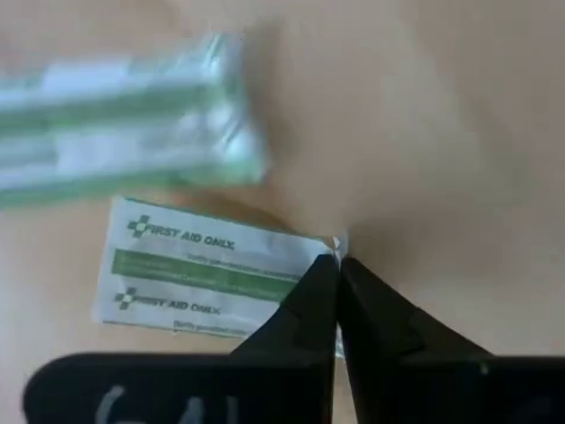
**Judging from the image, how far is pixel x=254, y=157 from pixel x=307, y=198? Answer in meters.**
Close to 0.016 m.

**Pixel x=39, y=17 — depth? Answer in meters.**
0.088 m or so.

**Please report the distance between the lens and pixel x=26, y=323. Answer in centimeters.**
Estimated at 10.7 cm.

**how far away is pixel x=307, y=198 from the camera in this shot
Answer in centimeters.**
Approximately 9.3 cm.

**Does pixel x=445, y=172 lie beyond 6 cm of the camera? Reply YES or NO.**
YES

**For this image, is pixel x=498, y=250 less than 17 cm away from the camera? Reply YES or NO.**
YES

